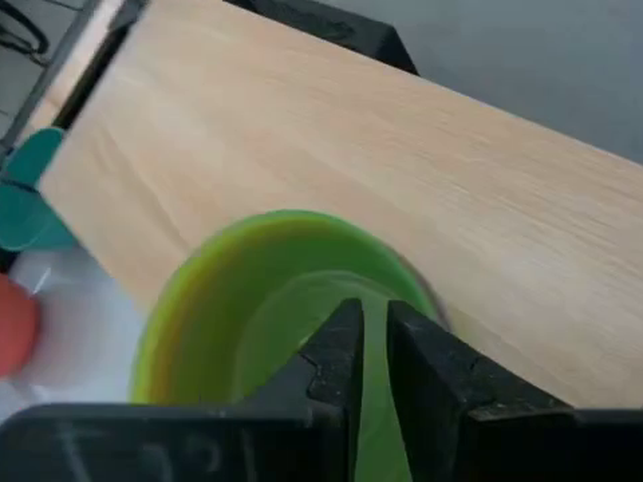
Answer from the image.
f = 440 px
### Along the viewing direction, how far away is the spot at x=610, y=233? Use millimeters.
159

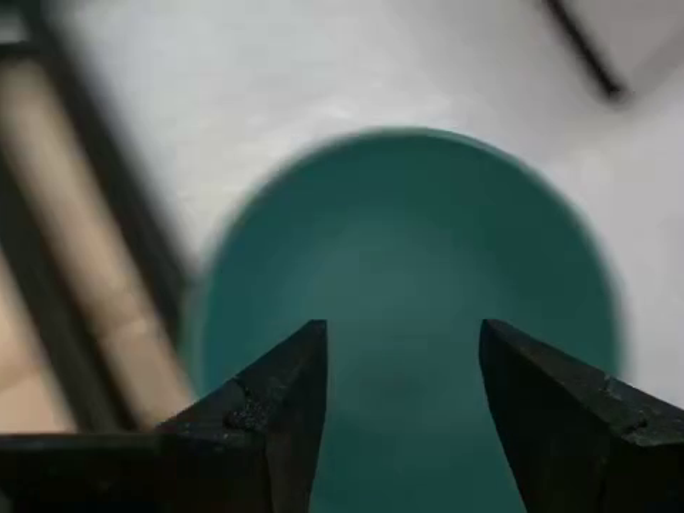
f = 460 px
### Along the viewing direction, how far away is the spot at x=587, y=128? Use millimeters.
261

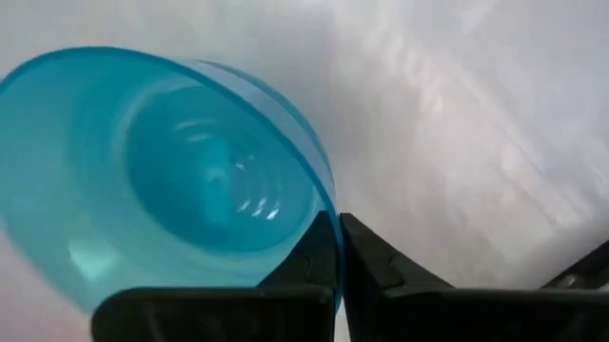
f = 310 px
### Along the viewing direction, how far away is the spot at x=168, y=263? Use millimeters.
147

